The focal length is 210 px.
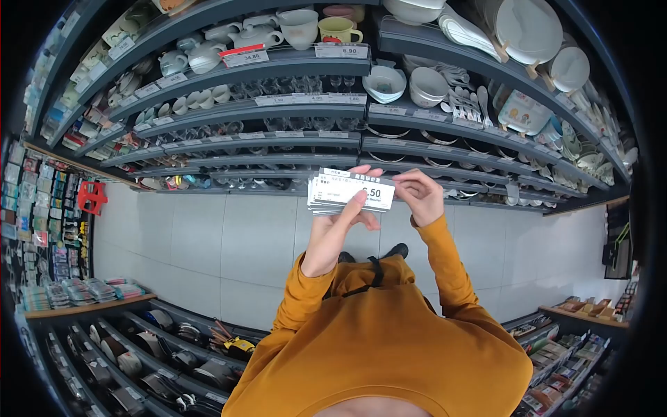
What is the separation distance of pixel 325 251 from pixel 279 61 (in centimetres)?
39.0

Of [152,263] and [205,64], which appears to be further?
[152,263]

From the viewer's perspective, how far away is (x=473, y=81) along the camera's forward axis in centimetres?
50.2

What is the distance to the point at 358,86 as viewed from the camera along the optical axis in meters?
0.509

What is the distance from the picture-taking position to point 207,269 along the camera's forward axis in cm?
154.9

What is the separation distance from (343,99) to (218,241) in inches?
59.18

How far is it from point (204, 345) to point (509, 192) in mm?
2481

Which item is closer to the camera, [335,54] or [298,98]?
[335,54]

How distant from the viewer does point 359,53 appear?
0.321m

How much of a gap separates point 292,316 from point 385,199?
256mm

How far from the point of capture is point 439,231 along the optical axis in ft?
1.052

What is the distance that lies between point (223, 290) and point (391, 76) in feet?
5.850

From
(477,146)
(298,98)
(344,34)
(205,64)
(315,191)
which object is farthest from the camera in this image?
(477,146)

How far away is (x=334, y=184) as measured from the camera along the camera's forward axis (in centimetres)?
25.4

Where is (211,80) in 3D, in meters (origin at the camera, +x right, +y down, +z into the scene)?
(-0.345, -0.414, 0.505)

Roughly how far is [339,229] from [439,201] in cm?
18.6

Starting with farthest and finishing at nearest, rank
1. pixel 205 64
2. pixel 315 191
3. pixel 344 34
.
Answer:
pixel 205 64 > pixel 344 34 > pixel 315 191

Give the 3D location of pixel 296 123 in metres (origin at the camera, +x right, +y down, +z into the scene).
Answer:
(-0.087, -0.313, 0.695)

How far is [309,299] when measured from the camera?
1.031ft

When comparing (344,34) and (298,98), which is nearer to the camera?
(344,34)

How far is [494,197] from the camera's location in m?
1.253

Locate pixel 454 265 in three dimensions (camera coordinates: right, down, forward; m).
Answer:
(0.241, 0.096, 0.325)

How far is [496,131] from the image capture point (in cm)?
47.2
